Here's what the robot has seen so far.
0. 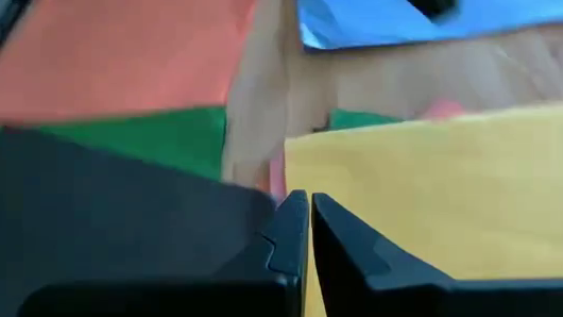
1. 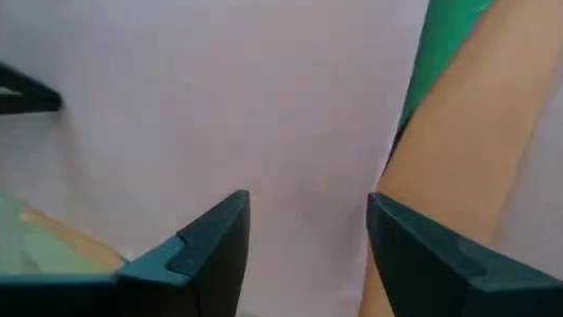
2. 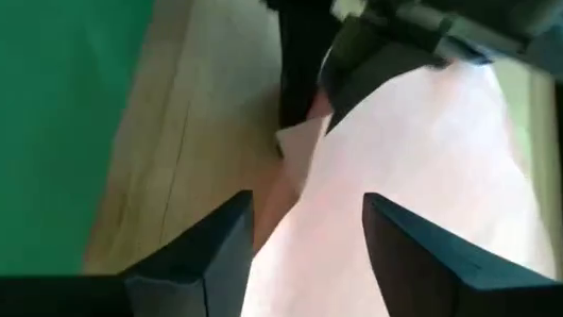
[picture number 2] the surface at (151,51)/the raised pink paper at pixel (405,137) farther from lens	raised pink paper at pixel (405,137)
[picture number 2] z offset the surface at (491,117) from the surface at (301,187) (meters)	0.112
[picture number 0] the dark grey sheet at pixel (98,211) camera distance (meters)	0.264
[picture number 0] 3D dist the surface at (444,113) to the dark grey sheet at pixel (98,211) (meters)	0.278
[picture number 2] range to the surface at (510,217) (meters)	0.281
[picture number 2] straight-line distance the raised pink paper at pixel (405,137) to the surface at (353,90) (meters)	0.095
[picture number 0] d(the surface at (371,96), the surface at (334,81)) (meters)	0.035
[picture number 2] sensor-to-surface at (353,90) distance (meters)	0.147
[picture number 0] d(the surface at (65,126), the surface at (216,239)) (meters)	0.192
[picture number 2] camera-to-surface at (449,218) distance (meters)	0.240
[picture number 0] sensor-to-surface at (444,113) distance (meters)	0.268
